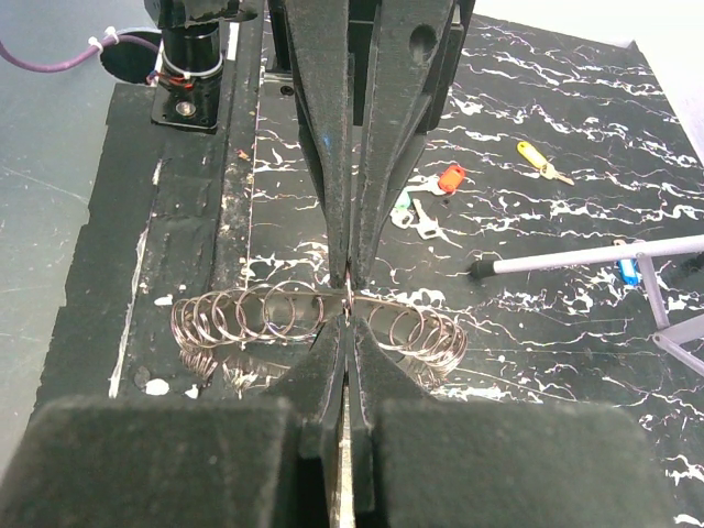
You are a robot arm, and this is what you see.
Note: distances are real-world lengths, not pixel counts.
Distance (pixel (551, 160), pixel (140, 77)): 540 mm
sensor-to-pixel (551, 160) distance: 601 mm
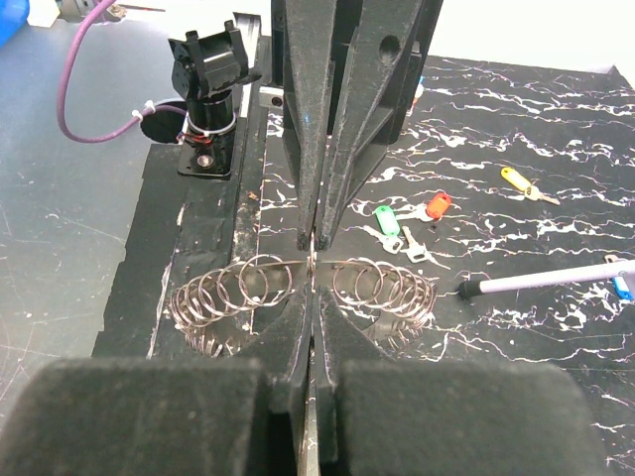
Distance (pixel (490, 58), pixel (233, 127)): 545 mm
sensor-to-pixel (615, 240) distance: 534 mm
